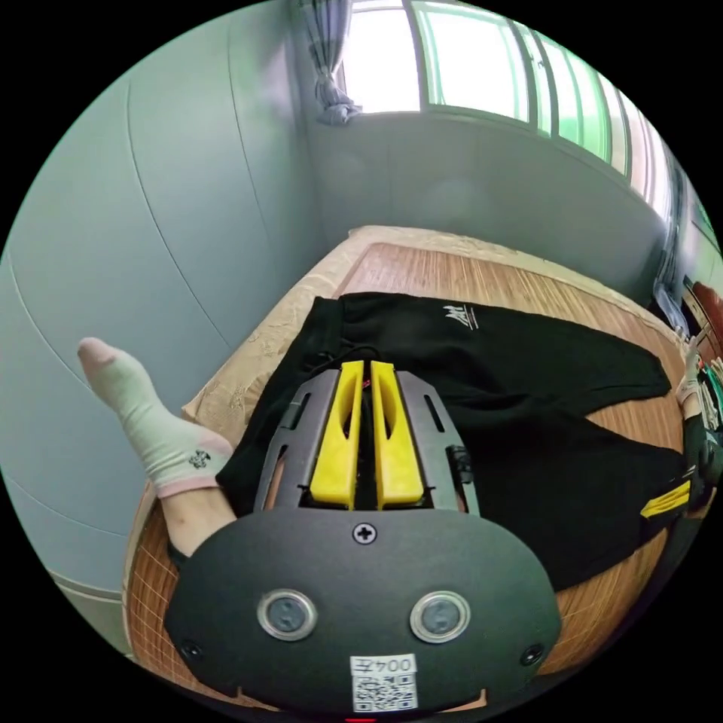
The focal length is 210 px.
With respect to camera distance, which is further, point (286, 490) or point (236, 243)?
point (236, 243)

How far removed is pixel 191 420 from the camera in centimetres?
28.5

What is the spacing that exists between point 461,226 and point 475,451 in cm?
166.4

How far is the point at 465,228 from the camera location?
4.169ft

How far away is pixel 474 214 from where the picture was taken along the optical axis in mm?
1158

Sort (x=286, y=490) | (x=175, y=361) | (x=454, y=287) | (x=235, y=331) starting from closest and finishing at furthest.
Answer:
1. (x=286, y=490)
2. (x=454, y=287)
3. (x=175, y=361)
4. (x=235, y=331)

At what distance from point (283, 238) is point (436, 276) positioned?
118.6cm

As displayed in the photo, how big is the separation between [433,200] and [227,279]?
144.7 cm

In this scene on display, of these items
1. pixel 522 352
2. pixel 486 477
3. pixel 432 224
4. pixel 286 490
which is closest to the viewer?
pixel 286 490

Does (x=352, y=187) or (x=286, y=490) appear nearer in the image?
(x=286, y=490)

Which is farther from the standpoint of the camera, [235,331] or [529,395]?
[235,331]

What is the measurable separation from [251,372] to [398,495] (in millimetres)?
340

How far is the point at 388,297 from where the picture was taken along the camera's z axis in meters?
0.437

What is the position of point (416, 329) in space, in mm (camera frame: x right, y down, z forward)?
(99, -74, 391)

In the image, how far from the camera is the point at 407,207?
1293mm

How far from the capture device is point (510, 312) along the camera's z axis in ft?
1.407

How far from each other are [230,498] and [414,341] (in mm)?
377

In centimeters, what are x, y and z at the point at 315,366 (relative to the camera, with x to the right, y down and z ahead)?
(-7.5, -0.3, 32.1)

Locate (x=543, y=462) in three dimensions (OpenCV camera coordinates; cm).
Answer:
(25.7, 13.4, 22.0)

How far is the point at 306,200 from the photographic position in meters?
1.270

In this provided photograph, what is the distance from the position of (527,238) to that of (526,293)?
1221 millimetres

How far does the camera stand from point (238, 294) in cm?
102.0

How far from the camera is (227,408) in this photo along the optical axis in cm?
29.4
